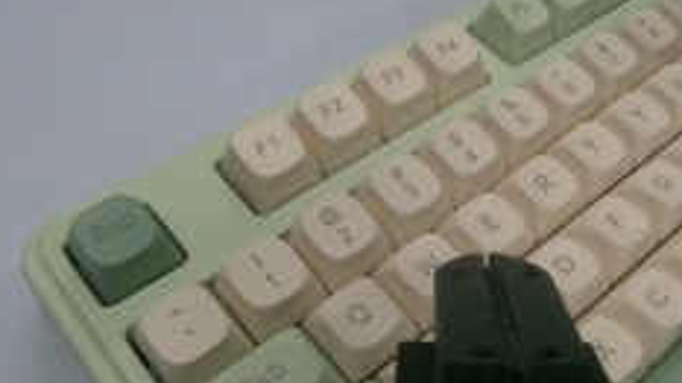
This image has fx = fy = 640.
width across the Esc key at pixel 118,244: 0.019 m
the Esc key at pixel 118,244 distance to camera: 0.129 m
